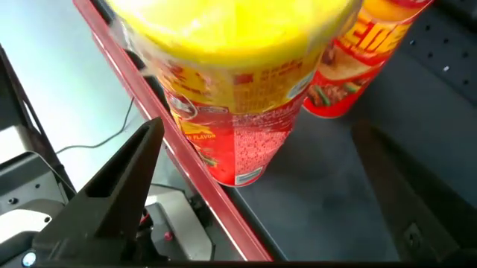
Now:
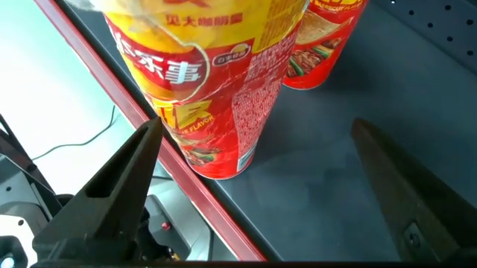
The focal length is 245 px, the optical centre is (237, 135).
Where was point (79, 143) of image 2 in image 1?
[90, 145]
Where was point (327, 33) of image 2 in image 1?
[358, 73]
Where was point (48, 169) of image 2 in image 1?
hidden
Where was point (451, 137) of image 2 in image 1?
[465, 174]
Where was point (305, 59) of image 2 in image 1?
[334, 93]
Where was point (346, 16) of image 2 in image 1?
[378, 61]
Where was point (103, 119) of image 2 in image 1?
[116, 124]
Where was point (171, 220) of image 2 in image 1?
[173, 230]
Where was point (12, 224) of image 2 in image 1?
[38, 220]
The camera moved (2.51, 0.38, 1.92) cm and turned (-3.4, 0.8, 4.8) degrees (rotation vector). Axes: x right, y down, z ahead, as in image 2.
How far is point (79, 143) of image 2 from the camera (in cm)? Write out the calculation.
Same point in image 1: (90, 145)
Lens distortion: small
Without the rotation = (90, 145) rotated by (3.4, -0.8, -4.8) degrees = (86, 143)
Disparity in x = 86 − 79 = 7 px, too small to triangulate
Estimated depth ≈ 123.9 cm
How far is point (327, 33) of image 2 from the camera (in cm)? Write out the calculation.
Same point in image 1: (358, 73)
Lens distortion: small
Without the rotation = (358, 73) rotated by (3.4, -0.8, -4.8) degrees = (350, 48)
Disparity in x = 350 − 327 = 23 px
Pixels from centre = 350 − 237 = 113 px
Depth = (focal length × move right − pixels from centre × move ahead) / disparity = (245 × 2.51 − 113 × 1.92) / 23 = (614.95 − 216.96) / 23 = 397.99 / 23 = 17.3 cm
